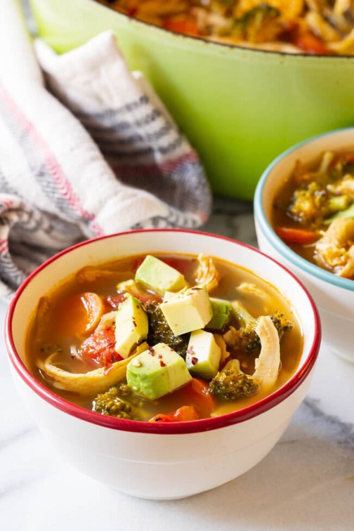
d(the diced avocado cube located at (x=130, y=325), the carrot slice located at (x=79, y=313)): 44 mm.
d(the tomato chunk located at (x=177, y=415), the white ceramic bowl located at (x=147, y=441)): 26 mm.
d(point (x=193, y=99), the broccoli floret located at (x=249, y=328)): 214 mm.
d(point (x=350, y=122), point (x=168, y=45)): 121 mm.
the diced avocado cube located at (x=130, y=325) distance from viewpoint: 481 mm.
the tomato chunk located at (x=177, y=415) z-depth: 450 mm.
the broccoli floret located at (x=249, y=328) camera range: 492 mm.
